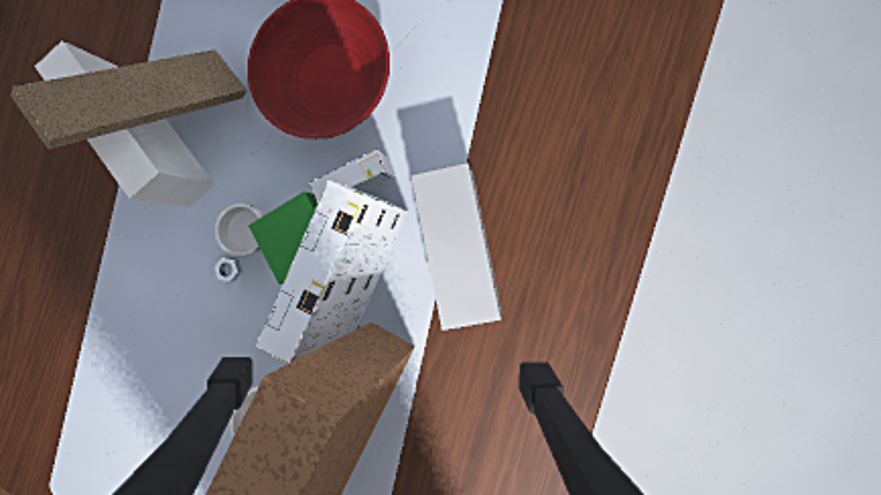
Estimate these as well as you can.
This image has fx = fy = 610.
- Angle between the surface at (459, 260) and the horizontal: 0°
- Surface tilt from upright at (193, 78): 38°
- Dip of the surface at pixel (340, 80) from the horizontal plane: 0°
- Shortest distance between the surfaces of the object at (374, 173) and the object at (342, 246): 1.2 centimeters
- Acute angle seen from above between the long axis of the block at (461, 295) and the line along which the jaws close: 77°
